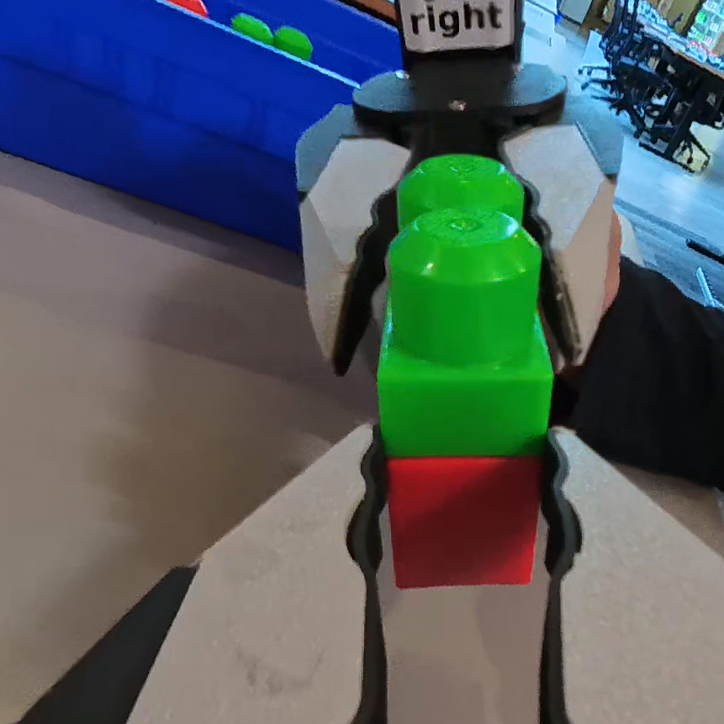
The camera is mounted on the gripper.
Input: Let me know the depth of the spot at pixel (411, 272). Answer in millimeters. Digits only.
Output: 120
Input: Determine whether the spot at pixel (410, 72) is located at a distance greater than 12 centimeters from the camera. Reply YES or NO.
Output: YES
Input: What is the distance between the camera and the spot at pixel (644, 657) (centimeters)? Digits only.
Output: 7.0
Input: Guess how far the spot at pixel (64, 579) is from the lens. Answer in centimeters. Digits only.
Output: 21.2
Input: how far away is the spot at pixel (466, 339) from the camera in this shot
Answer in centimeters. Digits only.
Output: 11.9
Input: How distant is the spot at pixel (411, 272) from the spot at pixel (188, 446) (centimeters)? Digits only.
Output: 18.0
